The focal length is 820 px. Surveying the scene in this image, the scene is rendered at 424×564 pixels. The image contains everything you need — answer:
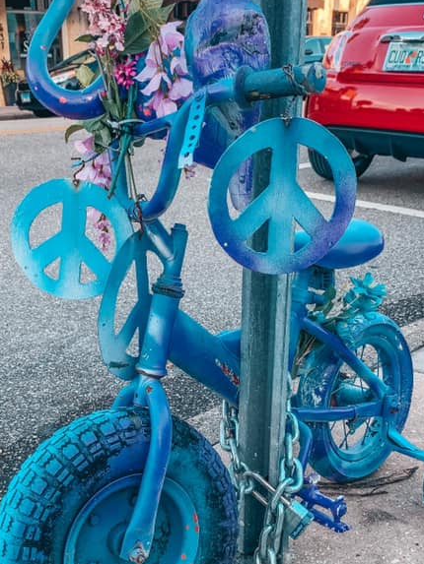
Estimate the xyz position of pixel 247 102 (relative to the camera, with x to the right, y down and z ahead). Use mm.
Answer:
(67, -336, 1575)

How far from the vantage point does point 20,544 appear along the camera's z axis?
5.20 ft

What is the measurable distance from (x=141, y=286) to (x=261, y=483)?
585 millimetres

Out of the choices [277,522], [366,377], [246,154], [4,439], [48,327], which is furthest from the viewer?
[48,327]

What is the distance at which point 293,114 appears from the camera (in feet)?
5.84

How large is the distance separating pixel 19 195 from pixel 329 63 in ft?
9.14

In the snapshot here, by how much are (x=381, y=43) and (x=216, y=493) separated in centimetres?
513

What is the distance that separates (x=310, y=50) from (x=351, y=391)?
17.7m

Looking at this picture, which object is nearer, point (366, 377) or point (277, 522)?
point (277, 522)

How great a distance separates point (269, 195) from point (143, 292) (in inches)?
16.3

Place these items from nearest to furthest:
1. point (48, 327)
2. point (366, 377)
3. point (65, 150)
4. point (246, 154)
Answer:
point (246, 154) → point (366, 377) → point (48, 327) → point (65, 150)

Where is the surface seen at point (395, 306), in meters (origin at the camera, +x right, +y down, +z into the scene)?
(0.97, 0.13, 4.38)

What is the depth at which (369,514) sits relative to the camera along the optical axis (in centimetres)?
239

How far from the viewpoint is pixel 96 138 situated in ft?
5.80

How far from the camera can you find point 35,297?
4498 mm

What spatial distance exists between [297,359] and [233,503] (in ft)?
1.81

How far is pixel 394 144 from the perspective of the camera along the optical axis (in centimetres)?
629

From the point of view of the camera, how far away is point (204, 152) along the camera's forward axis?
1779 millimetres

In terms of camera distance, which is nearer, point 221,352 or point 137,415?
point 137,415

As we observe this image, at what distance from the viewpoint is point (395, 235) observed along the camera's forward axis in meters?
5.80

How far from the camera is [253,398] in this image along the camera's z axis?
199cm

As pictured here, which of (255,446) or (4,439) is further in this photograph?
(4,439)

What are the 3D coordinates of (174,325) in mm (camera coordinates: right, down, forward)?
(-85, 97, 1839)
